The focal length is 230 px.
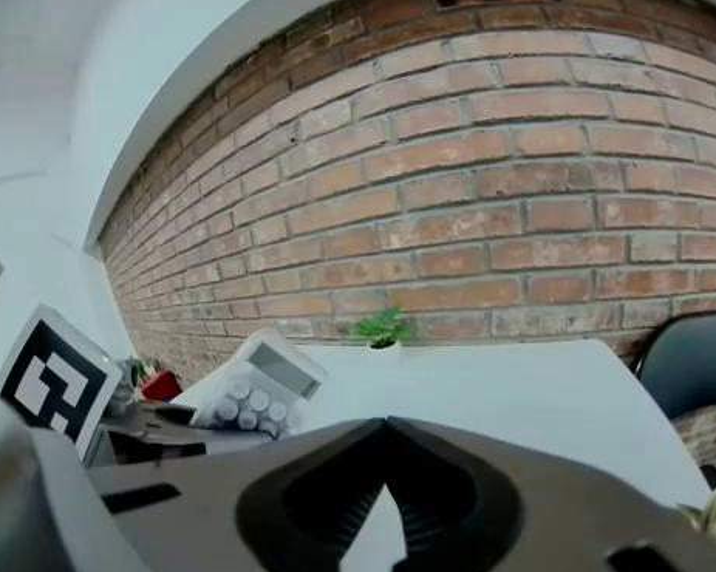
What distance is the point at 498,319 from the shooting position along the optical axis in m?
0.347

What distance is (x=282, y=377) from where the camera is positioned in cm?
19.4

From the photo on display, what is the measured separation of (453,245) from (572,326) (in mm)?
251

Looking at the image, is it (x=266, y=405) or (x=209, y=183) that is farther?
(x=209, y=183)

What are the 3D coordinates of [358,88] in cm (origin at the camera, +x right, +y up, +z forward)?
(-0.8, 34.1, 34.3)

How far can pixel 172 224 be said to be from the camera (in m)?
0.671

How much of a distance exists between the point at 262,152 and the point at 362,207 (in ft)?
0.873

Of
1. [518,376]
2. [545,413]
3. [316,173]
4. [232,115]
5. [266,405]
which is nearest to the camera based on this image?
[266,405]

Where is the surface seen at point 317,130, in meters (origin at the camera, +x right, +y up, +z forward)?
(-0.078, 0.286, 0.393)

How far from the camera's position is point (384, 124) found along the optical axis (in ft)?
1.131

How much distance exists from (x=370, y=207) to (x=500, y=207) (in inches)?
8.26

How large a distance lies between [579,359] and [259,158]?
698 millimetres

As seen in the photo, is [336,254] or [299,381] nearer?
[299,381]

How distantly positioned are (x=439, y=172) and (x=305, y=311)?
38.4 centimetres

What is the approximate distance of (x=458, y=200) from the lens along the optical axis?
0.329 m

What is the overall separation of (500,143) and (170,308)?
1.149m

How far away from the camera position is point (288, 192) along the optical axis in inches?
17.83

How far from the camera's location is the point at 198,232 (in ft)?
2.010

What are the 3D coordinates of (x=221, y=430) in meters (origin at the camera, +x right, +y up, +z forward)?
(-0.108, -0.108, 0.150)

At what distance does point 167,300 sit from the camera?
0.823 m

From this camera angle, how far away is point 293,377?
0.198 meters

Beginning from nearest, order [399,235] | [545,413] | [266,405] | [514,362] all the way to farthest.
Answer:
[266,405]
[545,413]
[514,362]
[399,235]

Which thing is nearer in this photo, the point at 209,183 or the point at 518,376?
the point at 518,376
